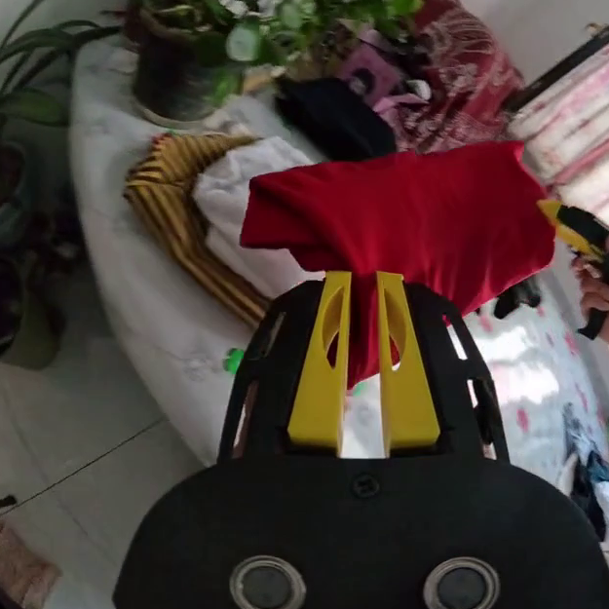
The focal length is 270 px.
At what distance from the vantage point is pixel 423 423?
0.205 ft

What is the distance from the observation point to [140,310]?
38.3 cm

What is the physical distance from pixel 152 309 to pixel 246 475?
40.2 cm

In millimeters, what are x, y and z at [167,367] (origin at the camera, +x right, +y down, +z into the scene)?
(-206, 95, 385)

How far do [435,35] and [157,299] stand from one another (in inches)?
53.90

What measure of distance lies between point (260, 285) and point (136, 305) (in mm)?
193

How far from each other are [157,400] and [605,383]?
3.195m

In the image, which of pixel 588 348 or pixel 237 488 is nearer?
pixel 237 488

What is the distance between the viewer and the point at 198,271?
0.405m

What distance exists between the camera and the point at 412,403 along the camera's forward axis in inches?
2.64

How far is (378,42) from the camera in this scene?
725 millimetres

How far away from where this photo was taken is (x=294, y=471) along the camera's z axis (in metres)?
0.054

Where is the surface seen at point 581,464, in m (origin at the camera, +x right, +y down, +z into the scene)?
(1.205, 0.831, 0.708)

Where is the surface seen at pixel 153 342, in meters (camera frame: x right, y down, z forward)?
(-0.226, 0.059, 0.385)

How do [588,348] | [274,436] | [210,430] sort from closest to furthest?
[274,436] → [210,430] → [588,348]

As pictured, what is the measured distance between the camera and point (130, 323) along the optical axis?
0.374m

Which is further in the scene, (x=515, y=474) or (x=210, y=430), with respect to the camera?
(x=210, y=430)

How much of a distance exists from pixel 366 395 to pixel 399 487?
0.478 meters

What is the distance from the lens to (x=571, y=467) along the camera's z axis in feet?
2.314

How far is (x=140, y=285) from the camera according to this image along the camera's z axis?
0.388m

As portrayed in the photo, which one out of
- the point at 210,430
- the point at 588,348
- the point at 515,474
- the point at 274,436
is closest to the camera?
the point at 515,474

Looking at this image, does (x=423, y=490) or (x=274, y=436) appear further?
(x=274, y=436)

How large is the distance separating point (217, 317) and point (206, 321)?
0.76 inches
